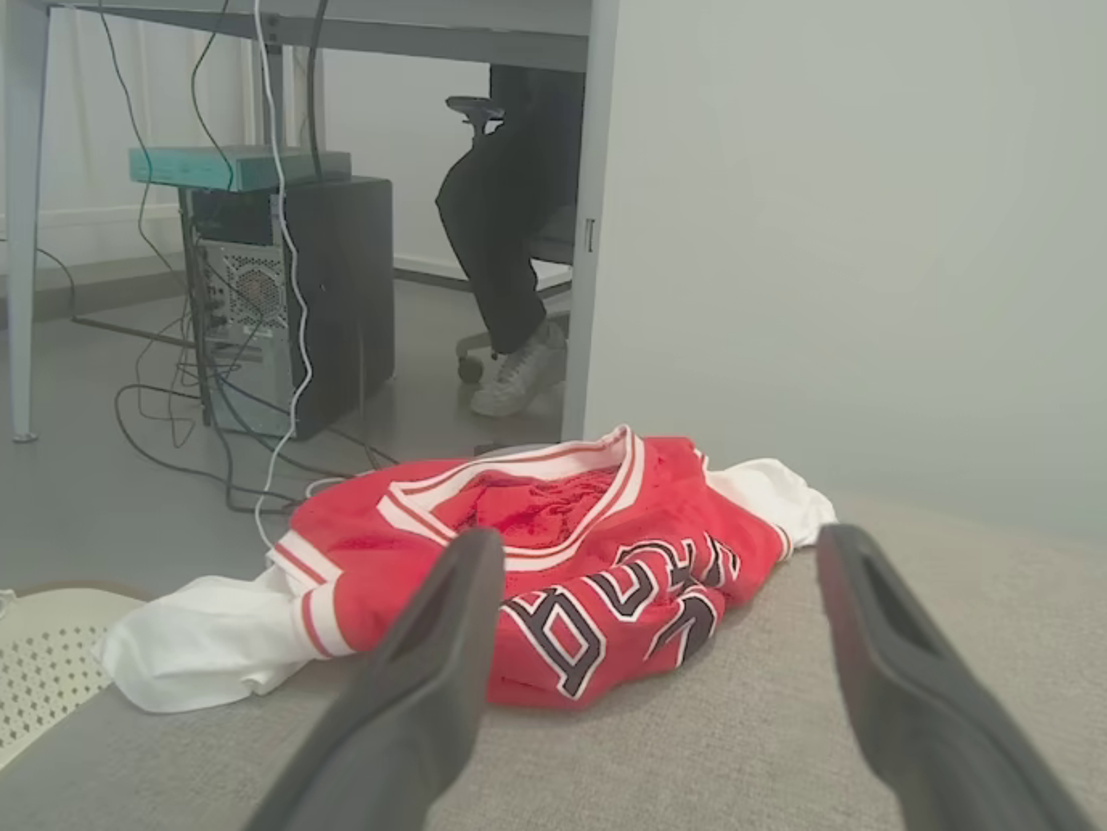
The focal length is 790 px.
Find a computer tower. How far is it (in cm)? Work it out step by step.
Position in the image: (256, 343)
Edge pixels: (286, 194), (303, 436)
Size in pixels = sqrt((303 - 286)^2 + (436 - 194)^2) = 243 px
True size ≈ 45.3 cm
Depth = focal length * true size / size in pixels = 790 * 45.3 / 243 = 147.3 cm
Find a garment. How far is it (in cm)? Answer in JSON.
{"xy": [648, 536], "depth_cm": 34.7}
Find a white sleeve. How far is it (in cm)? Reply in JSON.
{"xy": [204, 648], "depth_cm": 31.4}
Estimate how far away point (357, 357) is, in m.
1.730
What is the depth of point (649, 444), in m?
0.500
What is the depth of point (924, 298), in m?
0.792
